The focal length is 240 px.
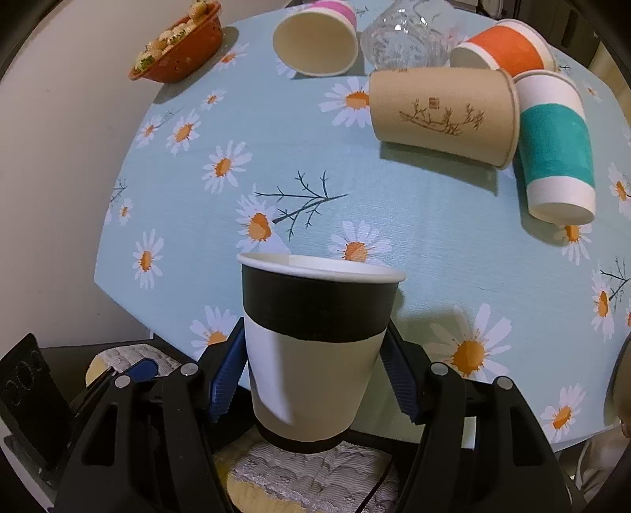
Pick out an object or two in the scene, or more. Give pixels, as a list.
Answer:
- teal-band cup (556, 145)

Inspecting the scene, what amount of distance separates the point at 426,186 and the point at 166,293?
0.796ft

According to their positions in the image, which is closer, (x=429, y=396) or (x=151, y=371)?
(x=429, y=396)

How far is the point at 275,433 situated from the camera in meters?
0.091

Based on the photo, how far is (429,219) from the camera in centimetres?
14.3

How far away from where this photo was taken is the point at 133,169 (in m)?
0.262

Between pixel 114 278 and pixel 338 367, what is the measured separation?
319mm

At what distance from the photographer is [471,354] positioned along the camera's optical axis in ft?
0.407

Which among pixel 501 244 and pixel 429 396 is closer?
pixel 429 396

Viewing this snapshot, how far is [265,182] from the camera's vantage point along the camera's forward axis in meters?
0.184

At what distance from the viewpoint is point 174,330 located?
0.648 feet

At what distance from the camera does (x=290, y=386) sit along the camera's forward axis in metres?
0.083

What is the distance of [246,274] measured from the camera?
0.086 metres

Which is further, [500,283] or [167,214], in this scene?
[167,214]

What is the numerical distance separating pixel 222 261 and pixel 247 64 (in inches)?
9.74

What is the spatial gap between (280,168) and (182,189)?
11.4 cm

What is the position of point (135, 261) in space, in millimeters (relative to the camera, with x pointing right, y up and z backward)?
(-209, 1, -231)

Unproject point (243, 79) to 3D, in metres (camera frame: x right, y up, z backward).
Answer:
(-0.080, 0.214, -0.215)
